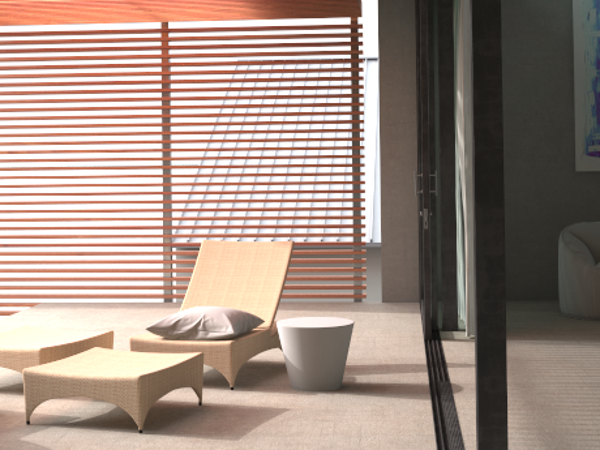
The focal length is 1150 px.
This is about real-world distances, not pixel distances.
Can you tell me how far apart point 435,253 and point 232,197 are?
649 centimetres

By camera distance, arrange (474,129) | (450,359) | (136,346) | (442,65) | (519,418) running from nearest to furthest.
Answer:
(474,129)
(519,418)
(136,346)
(450,359)
(442,65)

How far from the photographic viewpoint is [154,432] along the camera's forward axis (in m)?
5.96

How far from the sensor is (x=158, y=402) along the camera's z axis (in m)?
6.70

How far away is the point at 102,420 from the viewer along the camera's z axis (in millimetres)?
6248

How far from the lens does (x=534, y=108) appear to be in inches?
435

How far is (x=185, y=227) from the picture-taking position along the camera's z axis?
11467 mm

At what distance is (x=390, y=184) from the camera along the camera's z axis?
36.8 feet

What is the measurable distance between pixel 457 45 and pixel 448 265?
6.69 feet

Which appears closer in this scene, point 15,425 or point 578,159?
point 15,425

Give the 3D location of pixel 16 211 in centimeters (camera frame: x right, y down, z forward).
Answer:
(-286, -14, 1161)

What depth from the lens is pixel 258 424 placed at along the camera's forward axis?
6.12 m

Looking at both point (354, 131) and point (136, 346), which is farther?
point (354, 131)

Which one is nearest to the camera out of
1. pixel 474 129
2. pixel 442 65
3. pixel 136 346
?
pixel 474 129

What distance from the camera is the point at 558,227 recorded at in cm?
1109

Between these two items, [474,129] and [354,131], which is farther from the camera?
[354,131]

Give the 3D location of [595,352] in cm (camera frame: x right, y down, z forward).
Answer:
(205, 88, 811)

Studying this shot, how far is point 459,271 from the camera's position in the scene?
988cm

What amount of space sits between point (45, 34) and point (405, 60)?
363 centimetres

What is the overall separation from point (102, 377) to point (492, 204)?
7.65 ft

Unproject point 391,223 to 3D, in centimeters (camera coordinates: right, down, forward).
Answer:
(89, -2, 1123)

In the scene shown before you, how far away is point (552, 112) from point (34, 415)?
252 inches

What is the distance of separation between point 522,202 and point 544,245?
462 mm
